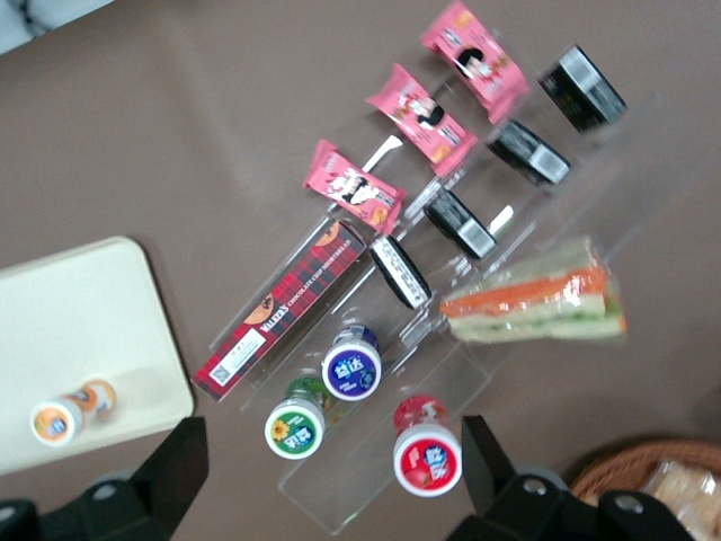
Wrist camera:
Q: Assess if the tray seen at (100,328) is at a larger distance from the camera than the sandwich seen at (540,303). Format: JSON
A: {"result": true}
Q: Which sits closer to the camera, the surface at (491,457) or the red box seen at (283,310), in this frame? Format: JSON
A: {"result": "surface at (491,457)"}
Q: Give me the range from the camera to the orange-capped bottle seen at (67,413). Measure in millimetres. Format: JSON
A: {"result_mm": 512}
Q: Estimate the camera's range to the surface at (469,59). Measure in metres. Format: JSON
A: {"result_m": 0.461}
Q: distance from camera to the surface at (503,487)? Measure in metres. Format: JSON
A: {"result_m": 0.101}
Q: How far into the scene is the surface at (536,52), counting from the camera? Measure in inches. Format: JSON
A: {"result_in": 20.5}
